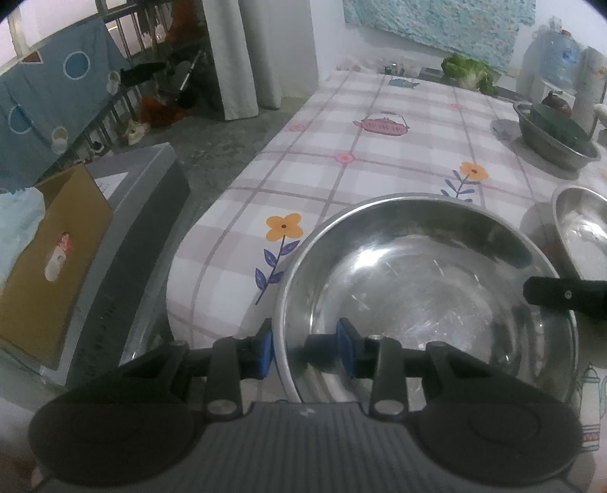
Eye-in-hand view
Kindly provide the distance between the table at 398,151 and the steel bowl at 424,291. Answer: 19.4cm
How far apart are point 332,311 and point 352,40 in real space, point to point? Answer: 227.2cm
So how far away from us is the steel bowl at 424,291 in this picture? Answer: 17.8cm
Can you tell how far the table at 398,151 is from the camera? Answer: 30.3cm
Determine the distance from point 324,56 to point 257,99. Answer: 53.4cm
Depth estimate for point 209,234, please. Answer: 24.2cm
